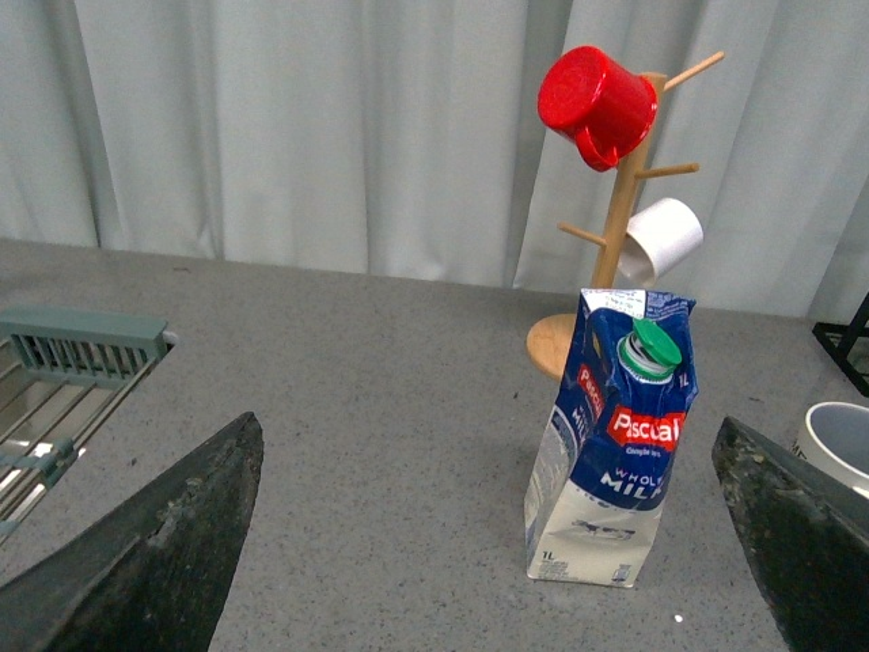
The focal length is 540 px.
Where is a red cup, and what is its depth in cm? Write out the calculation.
Location: (595, 102)
Edge pixels: (555, 63), (638, 143)
Size in the image = sqrt((638 - 555)^2 + (143 - 63)^2) = 115 px
Actual size ≈ 9.1 cm
Depth = focal length * actual size / size in the image = 540 * 9.1 / 115 = 42.7 cm
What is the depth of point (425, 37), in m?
0.576
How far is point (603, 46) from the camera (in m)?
0.553
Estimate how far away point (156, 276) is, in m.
0.693
